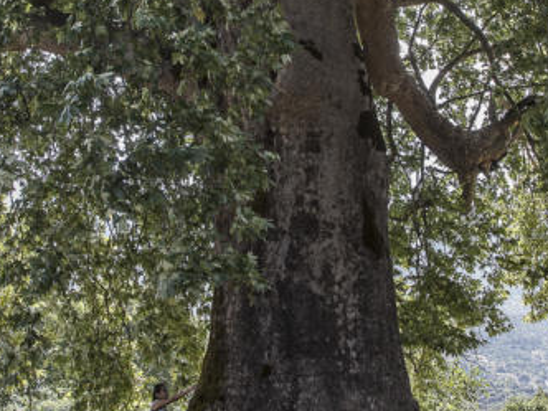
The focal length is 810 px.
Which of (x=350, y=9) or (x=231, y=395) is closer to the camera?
(x=231, y=395)

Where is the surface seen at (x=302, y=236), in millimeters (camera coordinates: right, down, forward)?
(235, 244, 6586)

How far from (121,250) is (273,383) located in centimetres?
152

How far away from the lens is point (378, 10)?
8535mm

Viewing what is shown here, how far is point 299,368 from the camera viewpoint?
623 centimetres

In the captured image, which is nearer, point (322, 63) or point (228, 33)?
point (228, 33)

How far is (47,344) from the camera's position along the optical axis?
5102 millimetres

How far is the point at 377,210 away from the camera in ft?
23.3

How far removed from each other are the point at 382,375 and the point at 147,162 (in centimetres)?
298

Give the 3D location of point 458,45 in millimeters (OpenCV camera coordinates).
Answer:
(2703, -2352, 11697)

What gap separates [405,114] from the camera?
9.33m

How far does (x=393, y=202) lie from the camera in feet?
36.6

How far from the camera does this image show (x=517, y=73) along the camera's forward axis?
8227 mm

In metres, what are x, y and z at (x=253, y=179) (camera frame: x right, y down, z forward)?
(-0.12, -0.17, 4.97)

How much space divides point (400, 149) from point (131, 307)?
526cm

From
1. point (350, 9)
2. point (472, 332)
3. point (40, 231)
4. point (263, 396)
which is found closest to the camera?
point (40, 231)

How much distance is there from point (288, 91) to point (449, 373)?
728cm

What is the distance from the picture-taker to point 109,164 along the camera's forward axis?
420 centimetres

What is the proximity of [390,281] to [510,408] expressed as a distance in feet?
55.8

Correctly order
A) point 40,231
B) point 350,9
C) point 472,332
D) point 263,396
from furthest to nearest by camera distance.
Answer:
point 472,332, point 350,9, point 263,396, point 40,231

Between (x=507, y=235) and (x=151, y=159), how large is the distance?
7.98 metres

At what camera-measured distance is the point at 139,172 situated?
4.38 meters

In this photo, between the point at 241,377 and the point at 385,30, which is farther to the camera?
the point at 385,30
